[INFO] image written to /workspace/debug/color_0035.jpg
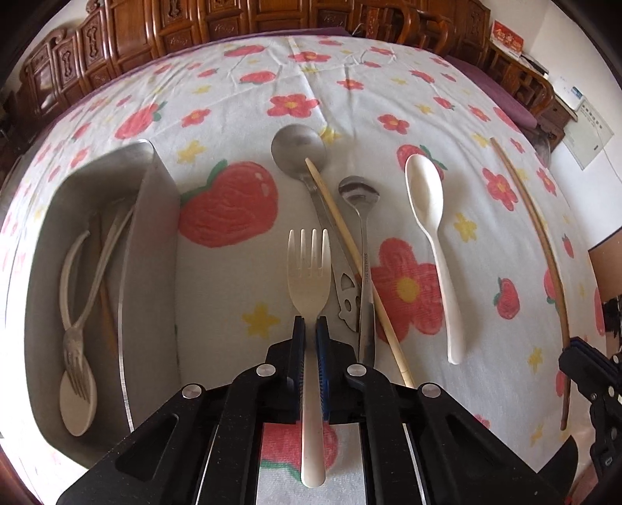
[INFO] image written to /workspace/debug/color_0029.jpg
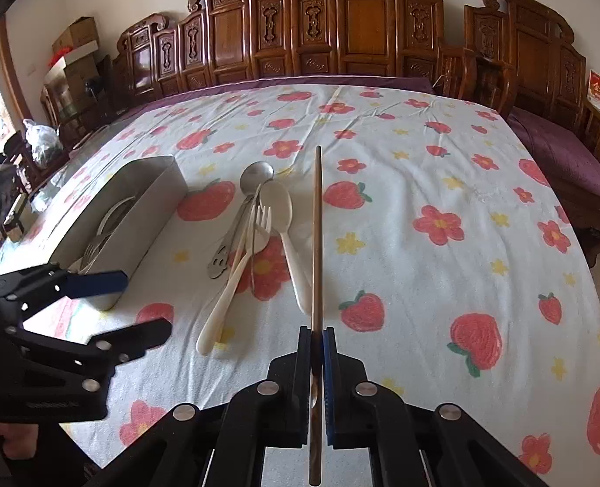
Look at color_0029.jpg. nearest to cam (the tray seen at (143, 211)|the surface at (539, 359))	the surface at (539, 359)
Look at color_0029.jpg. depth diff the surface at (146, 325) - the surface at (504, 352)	-1.0 inches
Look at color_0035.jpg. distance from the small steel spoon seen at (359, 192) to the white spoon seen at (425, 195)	2.2 inches
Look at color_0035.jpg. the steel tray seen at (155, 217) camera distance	4.7 inches
